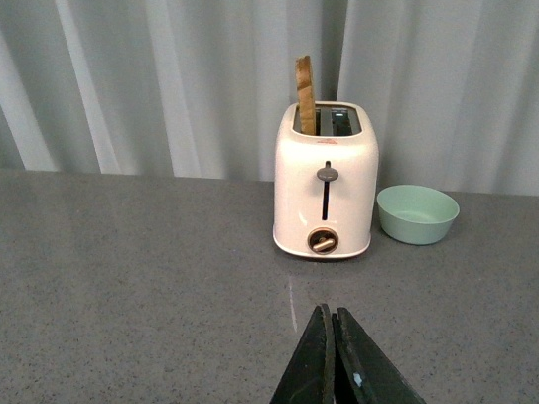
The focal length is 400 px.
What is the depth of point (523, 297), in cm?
48.7
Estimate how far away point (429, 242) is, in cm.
57.6
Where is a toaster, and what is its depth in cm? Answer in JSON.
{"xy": [325, 169], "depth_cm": 44.5}
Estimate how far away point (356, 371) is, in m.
0.074
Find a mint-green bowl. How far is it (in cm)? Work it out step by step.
Pixel: (417, 213)
Endpoints: (379, 214), (457, 214)
Size in pixels = 457 - 379 = 78 px
True size ≈ 11.6 cm
Distance = focal length × true size / size in pixels = 400 × 11.6 / 78 = 59.5 cm
